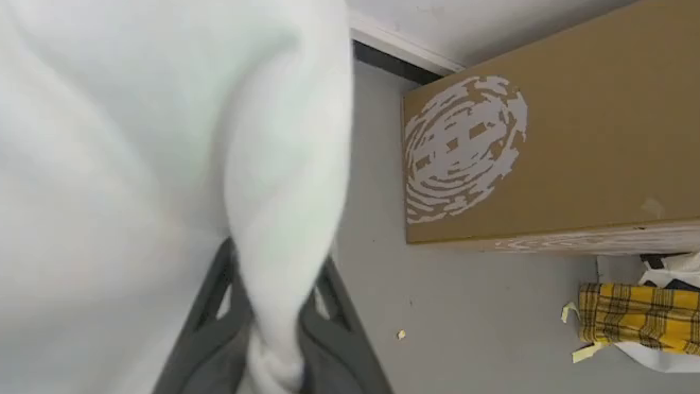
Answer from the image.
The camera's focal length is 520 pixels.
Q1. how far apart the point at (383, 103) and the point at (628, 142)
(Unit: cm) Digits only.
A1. 33.1

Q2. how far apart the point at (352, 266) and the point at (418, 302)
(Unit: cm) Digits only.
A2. 12.3

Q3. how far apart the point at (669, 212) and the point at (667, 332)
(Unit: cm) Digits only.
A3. 43.9

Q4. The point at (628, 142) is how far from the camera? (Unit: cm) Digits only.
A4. 56.3

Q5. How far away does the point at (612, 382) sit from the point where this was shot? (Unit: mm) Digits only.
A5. 1045

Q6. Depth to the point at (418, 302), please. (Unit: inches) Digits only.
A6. 30.2

